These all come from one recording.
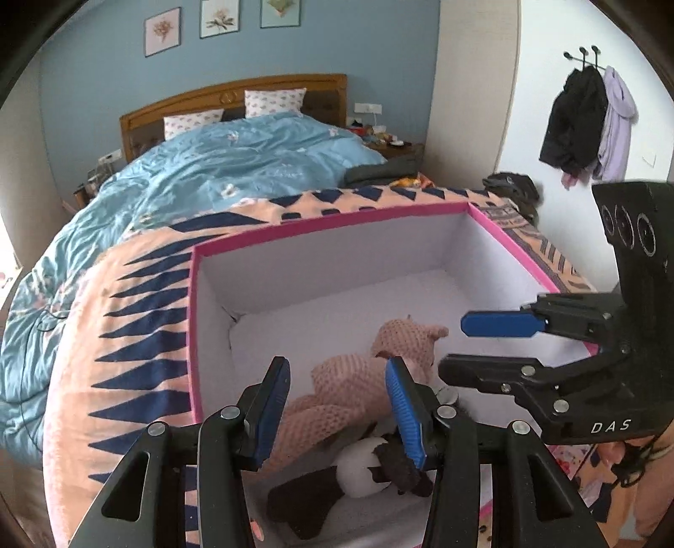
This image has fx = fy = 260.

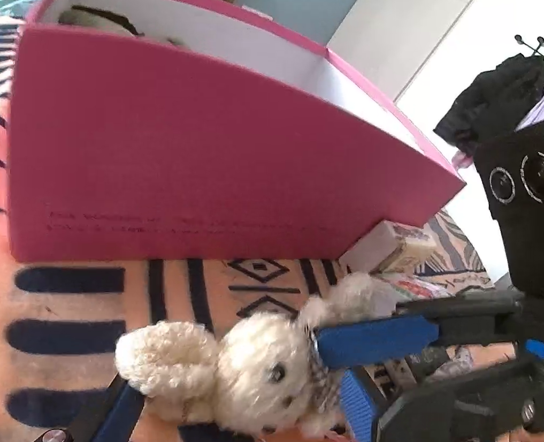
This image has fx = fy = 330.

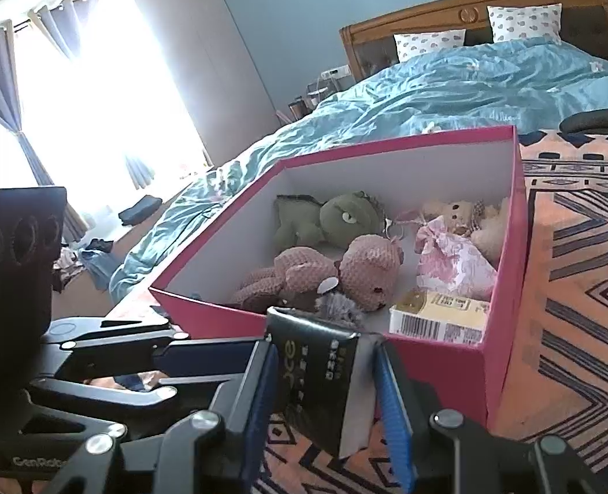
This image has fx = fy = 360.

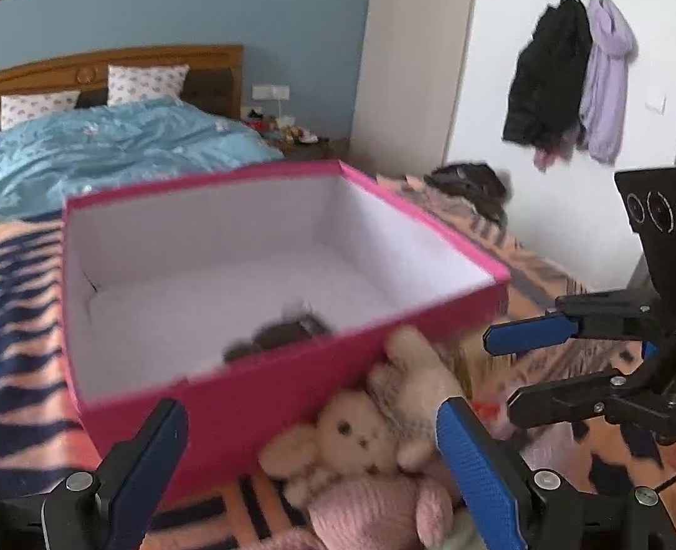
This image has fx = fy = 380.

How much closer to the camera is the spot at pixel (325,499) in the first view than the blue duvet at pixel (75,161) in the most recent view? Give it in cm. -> 63 cm
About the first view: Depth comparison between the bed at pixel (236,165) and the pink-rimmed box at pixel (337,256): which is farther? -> the bed
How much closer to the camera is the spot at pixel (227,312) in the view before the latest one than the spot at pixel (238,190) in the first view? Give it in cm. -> 34 cm
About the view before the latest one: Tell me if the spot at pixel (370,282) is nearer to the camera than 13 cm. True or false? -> false
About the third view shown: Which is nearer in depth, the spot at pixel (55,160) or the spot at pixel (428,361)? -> the spot at pixel (428,361)
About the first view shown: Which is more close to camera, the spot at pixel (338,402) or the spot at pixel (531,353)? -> the spot at pixel (338,402)
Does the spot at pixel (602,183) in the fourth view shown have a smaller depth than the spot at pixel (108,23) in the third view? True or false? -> true
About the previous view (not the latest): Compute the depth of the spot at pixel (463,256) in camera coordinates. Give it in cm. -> approx. 26 cm
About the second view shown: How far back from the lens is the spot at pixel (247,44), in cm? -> approx. 31 cm
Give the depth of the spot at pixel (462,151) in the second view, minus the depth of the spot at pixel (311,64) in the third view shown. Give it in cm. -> -92 cm
